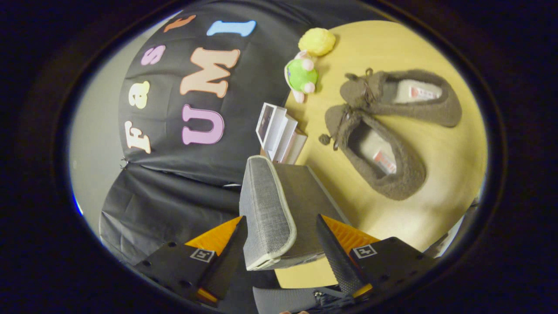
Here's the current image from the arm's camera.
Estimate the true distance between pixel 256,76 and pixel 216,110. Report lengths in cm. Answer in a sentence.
The straight-line distance between pixel 256,76 and pixel 216,110 is 35.8cm.
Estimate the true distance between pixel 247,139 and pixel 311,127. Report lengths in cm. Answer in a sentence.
The straight-line distance between pixel 247,139 and pixel 311,127 is 64.0cm.
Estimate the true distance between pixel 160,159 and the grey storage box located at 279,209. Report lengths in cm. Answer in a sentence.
The straight-line distance between pixel 160,159 and the grey storage box located at 279,209 is 129.2cm.
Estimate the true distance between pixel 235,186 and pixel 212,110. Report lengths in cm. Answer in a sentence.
The straight-line distance between pixel 235,186 and pixel 212,110 is 70.5cm.
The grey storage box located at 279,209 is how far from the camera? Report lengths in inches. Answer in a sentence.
In camera coordinates, the grey storage box located at 279,209 has a depth of 7.8in.
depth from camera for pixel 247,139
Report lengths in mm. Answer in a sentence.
Pixel 247,139 sits 992mm from the camera.
